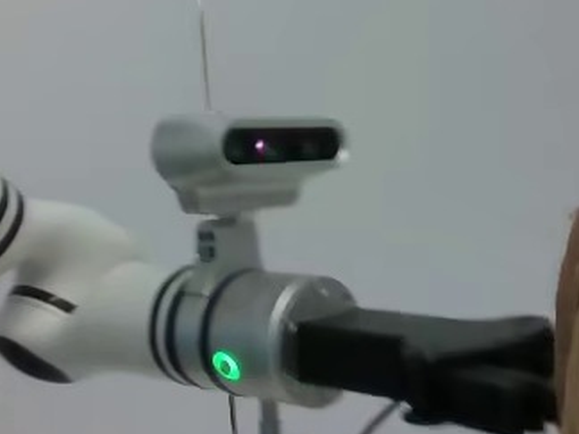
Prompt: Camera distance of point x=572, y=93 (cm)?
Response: 90.9

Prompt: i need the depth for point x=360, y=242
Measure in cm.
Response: 88.1

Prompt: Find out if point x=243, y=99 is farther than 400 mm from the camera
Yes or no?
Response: yes

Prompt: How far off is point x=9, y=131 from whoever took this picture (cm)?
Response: 83.4

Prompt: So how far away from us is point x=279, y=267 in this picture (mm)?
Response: 871

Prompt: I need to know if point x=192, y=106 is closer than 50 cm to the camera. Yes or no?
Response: no

